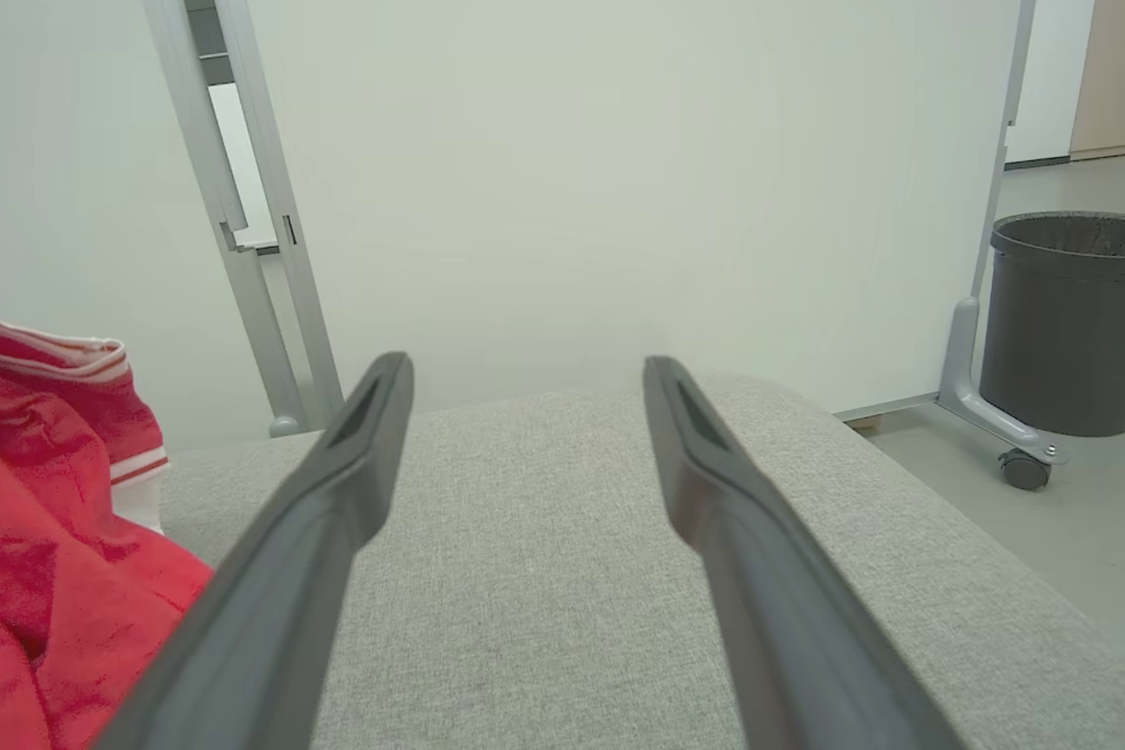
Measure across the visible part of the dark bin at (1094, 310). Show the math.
Physical span ≈ 36.3 cm
Edges: (1078, 435), (1108, 213)
Span in pixels = √((1108 - 1078)² + (435 - 213)²) = 224 px
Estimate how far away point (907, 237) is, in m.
0.841
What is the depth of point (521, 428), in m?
0.447
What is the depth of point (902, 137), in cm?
78.6
